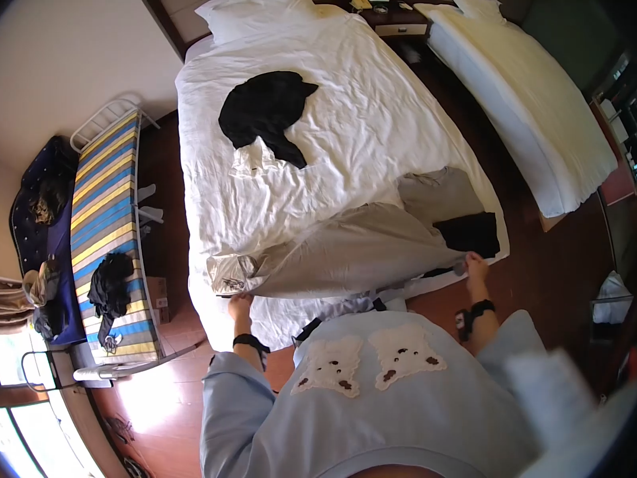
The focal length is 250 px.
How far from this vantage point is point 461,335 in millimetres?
433

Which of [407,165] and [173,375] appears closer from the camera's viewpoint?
[407,165]

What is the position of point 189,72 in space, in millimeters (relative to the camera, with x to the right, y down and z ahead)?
(-735, -973, 1026)

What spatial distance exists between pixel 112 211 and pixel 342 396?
1591 millimetres

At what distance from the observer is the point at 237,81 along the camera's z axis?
38.62 inches

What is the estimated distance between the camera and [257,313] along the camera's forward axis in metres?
0.753

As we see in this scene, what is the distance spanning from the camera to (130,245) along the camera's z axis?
104.8 centimetres

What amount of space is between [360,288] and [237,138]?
758mm

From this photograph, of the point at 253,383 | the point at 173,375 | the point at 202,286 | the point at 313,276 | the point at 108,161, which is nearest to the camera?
the point at 253,383

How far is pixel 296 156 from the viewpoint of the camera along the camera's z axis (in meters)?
0.884

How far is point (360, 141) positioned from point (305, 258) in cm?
53.5

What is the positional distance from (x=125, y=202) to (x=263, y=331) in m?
1.149

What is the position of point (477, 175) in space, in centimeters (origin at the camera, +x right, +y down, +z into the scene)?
(63.4, -24.4, 79.5)

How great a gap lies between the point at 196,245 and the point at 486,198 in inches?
43.51

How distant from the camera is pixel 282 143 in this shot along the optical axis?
0.889 meters

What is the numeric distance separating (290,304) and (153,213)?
1241 millimetres

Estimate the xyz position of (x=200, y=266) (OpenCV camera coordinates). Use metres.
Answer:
(-0.431, 0.102, 0.817)

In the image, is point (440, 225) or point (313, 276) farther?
point (440, 225)

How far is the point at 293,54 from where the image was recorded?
1017 mm

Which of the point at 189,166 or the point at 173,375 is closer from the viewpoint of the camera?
the point at 189,166

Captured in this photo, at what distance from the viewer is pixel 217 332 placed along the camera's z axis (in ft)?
2.589

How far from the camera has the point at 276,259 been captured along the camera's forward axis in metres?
0.735

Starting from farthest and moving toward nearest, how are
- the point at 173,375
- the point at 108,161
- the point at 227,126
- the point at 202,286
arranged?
the point at 173,375 → the point at 108,161 → the point at 227,126 → the point at 202,286
